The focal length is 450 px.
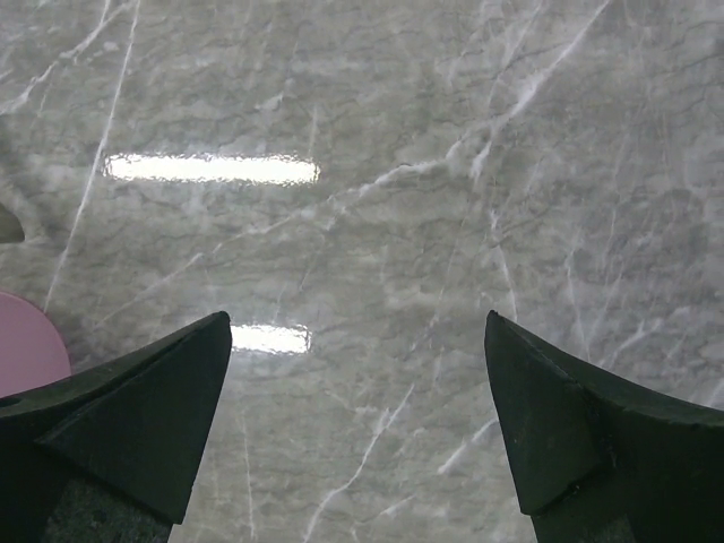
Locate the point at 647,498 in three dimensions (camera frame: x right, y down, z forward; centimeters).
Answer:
(3.9, 3.2, 6.2)

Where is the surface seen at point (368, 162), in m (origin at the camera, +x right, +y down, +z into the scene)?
(-0.001, -0.061, 0.253)

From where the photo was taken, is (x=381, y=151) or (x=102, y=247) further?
(x=102, y=247)

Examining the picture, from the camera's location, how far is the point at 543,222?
0.245m

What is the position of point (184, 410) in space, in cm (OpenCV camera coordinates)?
(-4.8, 3.6, 11.5)

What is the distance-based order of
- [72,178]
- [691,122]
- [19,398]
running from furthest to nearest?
[72,178] > [691,122] > [19,398]

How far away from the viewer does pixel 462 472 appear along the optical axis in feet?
0.878

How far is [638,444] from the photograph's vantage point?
6.2cm

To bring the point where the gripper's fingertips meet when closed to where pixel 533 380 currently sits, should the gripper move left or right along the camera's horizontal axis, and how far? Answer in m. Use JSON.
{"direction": "right", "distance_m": 0.043}

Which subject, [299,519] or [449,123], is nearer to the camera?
[449,123]

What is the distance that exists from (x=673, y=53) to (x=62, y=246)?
0.371 metres

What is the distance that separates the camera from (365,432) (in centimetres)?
27.2

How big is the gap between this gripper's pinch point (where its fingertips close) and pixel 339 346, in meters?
0.122

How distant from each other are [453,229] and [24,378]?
0.300 metres

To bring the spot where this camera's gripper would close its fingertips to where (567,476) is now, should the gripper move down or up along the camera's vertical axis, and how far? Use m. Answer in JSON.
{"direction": "down", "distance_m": 0.022}

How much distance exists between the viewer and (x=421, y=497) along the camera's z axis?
0.273 m

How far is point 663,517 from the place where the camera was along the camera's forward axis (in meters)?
0.061

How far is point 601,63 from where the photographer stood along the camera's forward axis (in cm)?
23.2

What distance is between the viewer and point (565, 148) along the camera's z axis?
9.41 inches

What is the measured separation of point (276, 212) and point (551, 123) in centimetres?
16.1

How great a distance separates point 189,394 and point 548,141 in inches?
8.45

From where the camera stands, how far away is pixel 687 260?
0.238 meters

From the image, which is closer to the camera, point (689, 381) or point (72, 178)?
point (689, 381)

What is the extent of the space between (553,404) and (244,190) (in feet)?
0.717

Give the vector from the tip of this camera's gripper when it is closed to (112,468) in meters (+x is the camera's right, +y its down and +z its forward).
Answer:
(-0.044, 0.020, -0.065)

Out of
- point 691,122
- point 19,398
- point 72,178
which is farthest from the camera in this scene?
point 72,178

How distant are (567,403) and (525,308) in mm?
173
